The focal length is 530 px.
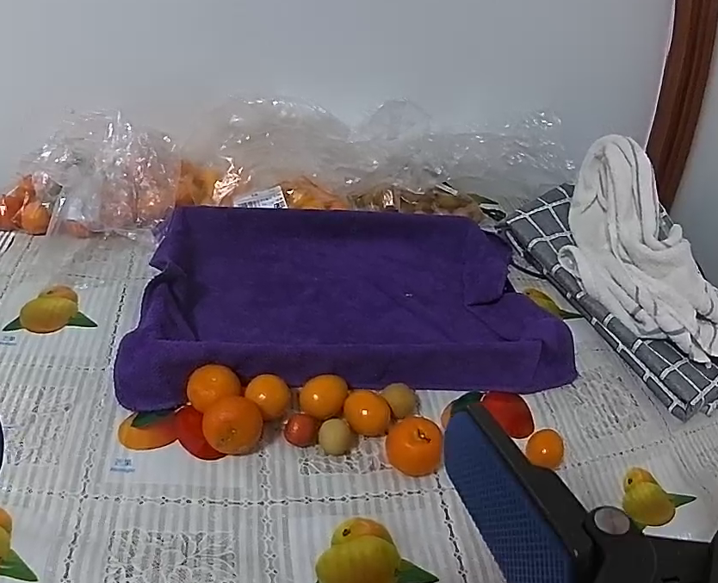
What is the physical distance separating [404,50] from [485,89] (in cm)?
12.7

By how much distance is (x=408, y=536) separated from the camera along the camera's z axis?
0.33m

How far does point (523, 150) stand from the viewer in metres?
0.58

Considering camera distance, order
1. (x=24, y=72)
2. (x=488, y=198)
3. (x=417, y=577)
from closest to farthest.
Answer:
1. (x=417, y=577)
2. (x=24, y=72)
3. (x=488, y=198)

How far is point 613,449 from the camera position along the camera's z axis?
0.41 metres

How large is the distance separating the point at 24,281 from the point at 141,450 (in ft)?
0.79

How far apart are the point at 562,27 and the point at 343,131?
35.2 cm

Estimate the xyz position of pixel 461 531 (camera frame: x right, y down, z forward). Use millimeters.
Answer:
(77, 162, 334)

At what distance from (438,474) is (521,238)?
32.1cm

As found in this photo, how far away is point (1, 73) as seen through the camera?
508 mm

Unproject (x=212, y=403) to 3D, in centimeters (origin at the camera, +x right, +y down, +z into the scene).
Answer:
(-10.1, 8.0, 36.0)

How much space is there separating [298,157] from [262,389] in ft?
1.05

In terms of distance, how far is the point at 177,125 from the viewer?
0.60 meters

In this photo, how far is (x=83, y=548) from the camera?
0.27 m

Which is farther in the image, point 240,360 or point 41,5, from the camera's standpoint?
point 41,5

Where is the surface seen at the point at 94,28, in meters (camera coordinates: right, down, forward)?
(-0.297, -0.312, 0.510)

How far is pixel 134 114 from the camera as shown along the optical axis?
0.59 metres

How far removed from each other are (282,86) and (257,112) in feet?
0.19

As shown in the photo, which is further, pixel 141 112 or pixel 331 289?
pixel 141 112

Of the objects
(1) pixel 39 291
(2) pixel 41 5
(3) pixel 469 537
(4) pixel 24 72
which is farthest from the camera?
(4) pixel 24 72

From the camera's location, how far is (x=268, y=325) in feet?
1.50

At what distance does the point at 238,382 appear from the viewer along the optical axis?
0.38 metres

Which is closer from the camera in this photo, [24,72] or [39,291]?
[39,291]
